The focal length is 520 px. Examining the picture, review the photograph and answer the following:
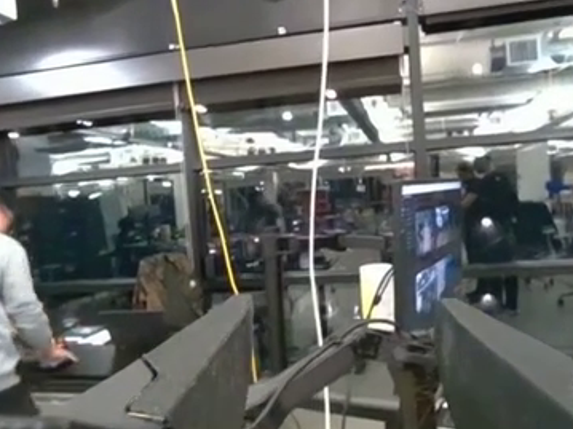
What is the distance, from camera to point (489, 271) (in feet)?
11.354

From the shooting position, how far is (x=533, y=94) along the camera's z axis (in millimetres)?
3389

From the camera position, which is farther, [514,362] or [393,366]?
[393,366]

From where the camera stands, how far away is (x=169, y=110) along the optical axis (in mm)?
3564

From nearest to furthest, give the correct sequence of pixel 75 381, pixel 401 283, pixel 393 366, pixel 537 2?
pixel 393 366 → pixel 401 283 → pixel 75 381 → pixel 537 2

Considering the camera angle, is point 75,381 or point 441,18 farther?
point 441,18

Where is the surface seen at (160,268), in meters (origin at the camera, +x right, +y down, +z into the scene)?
(-0.767, 0.333, 3.153)

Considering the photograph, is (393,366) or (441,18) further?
(441,18)

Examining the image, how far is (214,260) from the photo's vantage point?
3.561m

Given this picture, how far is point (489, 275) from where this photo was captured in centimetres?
346.9

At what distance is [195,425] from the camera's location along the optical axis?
65mm

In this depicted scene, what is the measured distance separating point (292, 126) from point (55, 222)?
185.9 centimetres

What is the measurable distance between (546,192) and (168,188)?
2560 millimetres

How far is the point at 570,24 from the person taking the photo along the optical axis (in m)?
3.315

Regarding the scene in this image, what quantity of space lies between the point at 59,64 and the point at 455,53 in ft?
8.838

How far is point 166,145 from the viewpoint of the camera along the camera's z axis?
141.93 inches

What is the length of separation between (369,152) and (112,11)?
1.975 m

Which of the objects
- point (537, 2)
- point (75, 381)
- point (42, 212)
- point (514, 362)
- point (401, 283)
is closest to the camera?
point (514, 362)

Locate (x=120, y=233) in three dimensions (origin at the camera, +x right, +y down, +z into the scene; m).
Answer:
(-1.178, 0.139, 3.682)

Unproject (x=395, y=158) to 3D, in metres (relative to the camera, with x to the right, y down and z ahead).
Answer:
(0.733, -0.374, 3.488)

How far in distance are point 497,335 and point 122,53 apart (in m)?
3.796

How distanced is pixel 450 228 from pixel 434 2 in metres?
2.258

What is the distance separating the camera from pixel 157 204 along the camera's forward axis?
11.929 ft
